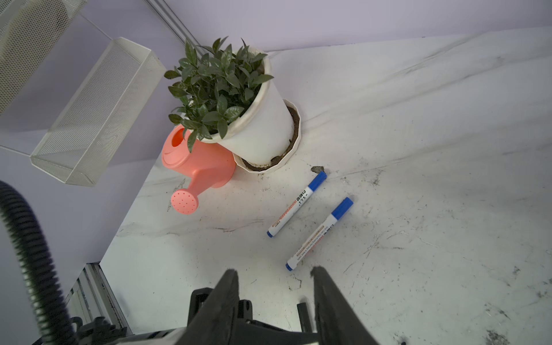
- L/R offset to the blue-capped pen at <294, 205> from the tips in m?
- right 0.034 meters
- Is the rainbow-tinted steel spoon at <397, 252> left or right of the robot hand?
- No rainbow-tinted steel spoon in view, so I can't say.
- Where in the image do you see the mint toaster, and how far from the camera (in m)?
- I don't see the mint toaster anywhere in the frame.
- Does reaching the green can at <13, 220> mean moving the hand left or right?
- I can't see the green can here.
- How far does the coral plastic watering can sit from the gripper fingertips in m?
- 0.308 meters
